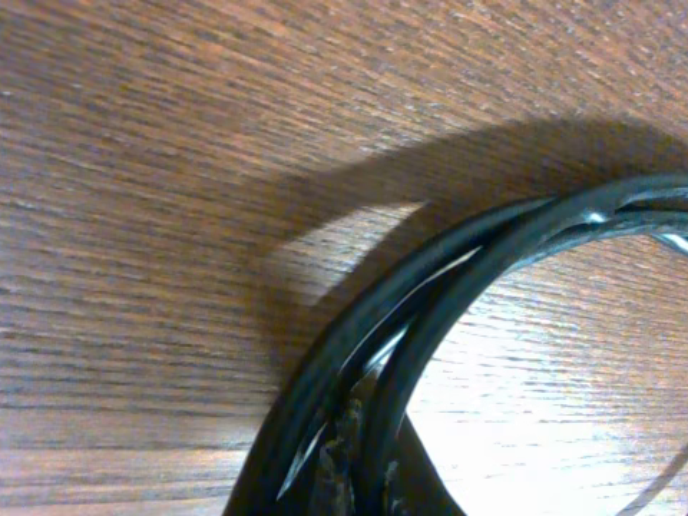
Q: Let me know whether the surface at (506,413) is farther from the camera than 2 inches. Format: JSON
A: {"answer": true}
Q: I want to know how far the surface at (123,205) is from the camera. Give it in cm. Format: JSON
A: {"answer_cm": 7.2}
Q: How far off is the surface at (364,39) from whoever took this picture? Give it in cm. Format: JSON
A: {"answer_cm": 7.4}
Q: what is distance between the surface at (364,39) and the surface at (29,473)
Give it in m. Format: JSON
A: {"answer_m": 0.091}
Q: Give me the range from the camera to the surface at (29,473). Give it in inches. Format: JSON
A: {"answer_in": 3.2}
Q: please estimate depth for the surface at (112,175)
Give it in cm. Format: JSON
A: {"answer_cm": 7.0}
